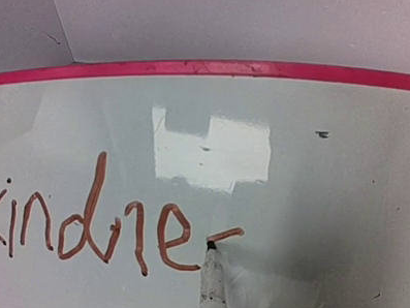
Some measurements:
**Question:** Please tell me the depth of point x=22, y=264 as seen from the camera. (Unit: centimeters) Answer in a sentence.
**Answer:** The distance from the camera to point x=22, y=264 is 17 cm.

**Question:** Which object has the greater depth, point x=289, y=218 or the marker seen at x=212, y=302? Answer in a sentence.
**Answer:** For point x=289, y=218 versus the marker seen at x=212, y=302, the deeper object is point x=289, y=218.

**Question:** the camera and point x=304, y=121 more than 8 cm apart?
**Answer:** yes

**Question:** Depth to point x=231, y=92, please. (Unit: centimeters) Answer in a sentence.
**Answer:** The camera is separated from point x=231, y=92 by 13 cm.

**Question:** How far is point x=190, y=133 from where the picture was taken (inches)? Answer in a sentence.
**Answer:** Measured from the camera, point x=190, y=133 is 5 in away.

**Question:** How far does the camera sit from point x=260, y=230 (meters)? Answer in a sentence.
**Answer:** The estimated depth of point x=260, y=230 from the camera is 0.13 m.

